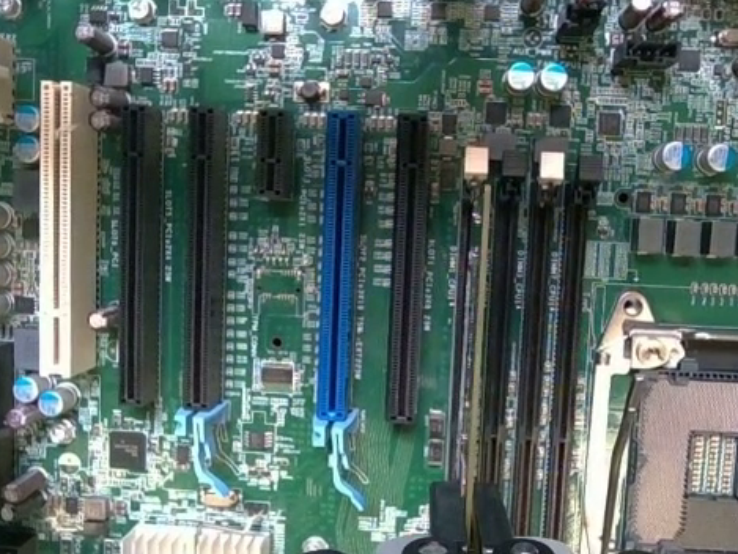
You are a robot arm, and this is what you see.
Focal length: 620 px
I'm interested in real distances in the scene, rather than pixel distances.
Straight-line distance, the spot at pixel (x=74, y=488) to the spot at pixel (x=431, y=129)? No need to be exact.
Answer:
16 centimeters
The spot at pixel (x=74, y=488) is less than 34 centimeters from camera, true? Reply YES or NO.
Answer:
YES
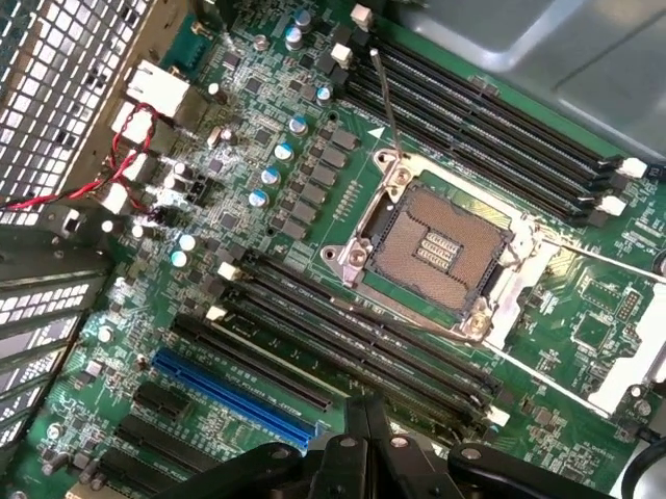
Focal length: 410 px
Straight-line distance, the spot at pixel (x=661, y=157) to the spot at pixel (x=197, y=451)? No need to be exact.
Answer:
28 centimeters
The spot at pixel (x=456, y=331) is less than 15 centimeters from camera, true? Reply YES or NO.
Answer:
NO
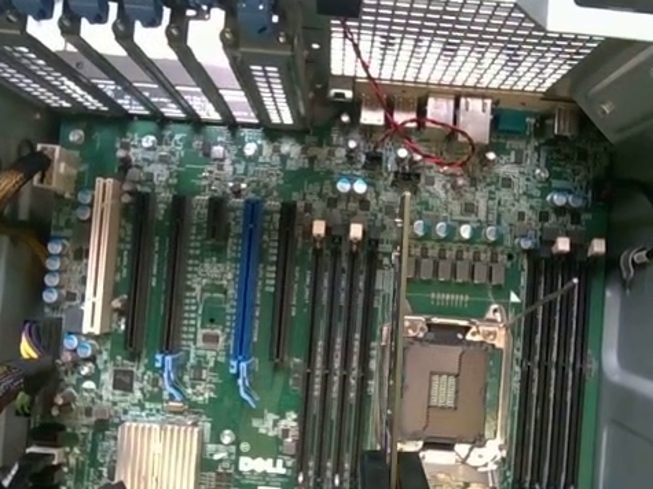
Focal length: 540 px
Straight-line distance, the spot at pixel (x=250, y=431) to the spot at pixel (x=299, y=214)? No need to be exact.
Answer:
13 centimeters
The spot at pixel (x=631, y=182) is less than 20 centimeters from camera, true? Reply YES or NO.
Answer:
NO
